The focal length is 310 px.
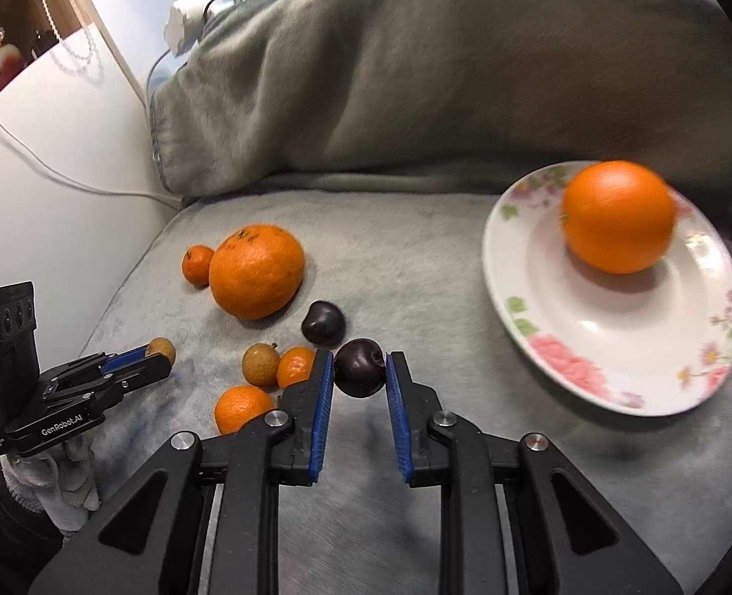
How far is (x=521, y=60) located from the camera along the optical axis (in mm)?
126

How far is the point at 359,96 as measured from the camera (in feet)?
0.661

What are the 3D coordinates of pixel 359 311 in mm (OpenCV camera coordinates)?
(-4, 9, 197)

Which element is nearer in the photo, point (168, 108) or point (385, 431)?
point (385, 431)

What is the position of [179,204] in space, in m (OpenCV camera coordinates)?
(-0.309, -0.152, 0.425)

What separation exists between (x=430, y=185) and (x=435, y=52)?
0.387 ft

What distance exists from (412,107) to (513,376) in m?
0.186

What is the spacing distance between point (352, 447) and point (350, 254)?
13.9cm

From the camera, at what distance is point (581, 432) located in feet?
0.361

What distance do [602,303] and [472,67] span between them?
0.163 m

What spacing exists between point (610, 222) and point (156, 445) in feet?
1.076

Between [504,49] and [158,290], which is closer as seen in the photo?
[504,49]

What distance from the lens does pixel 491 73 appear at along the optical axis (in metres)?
0.142

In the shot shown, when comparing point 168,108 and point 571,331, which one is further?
point 168,108

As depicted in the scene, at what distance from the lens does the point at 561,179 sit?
17.2 cm

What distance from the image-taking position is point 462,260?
0.194 metres

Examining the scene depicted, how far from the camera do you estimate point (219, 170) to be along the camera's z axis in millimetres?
326

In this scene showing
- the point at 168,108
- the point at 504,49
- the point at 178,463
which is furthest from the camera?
the point at 168,108

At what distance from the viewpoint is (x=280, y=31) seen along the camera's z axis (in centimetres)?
16.6

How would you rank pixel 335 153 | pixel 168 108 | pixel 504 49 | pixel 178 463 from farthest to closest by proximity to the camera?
pixel 168 108 > pixel 335 153 > pixel 504 49 > pixel 178 463

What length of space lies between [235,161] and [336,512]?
335 mm

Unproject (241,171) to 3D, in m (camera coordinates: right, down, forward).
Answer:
(-0.140, -0.142, 0.304)

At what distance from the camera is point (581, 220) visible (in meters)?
0.129
